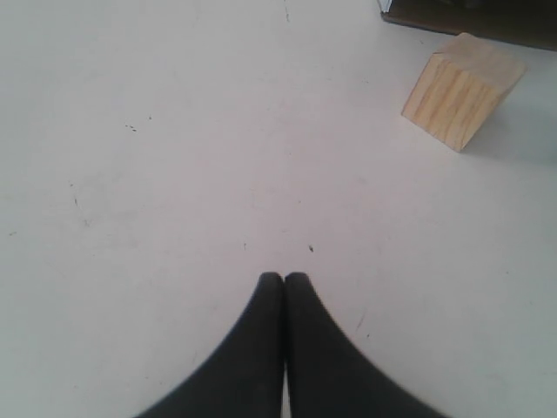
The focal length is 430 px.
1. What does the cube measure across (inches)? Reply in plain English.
The real width of the cube is roughly 2.7 inches.
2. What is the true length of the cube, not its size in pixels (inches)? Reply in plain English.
The actual length of the cube is close to 4.0 inches.
